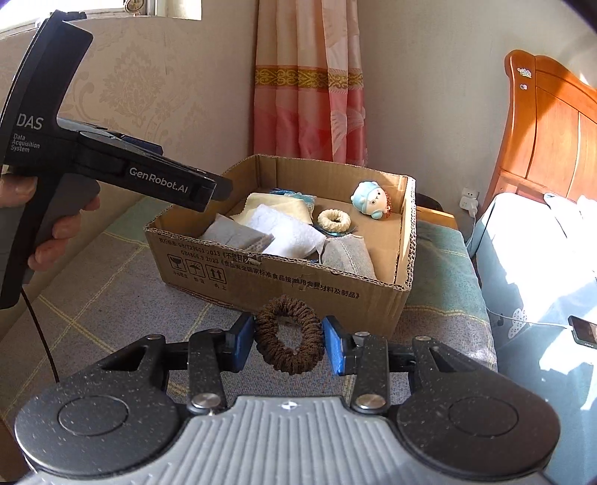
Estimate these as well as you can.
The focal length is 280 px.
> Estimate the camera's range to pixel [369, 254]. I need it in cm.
28.4 centimeters
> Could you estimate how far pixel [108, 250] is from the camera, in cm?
34.9 centimeters
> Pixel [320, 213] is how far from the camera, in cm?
36.0 centimeters
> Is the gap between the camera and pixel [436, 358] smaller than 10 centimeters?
yes
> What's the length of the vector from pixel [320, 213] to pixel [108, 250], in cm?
31.2 centimeters
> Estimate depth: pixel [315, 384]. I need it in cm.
21.3 centimeters
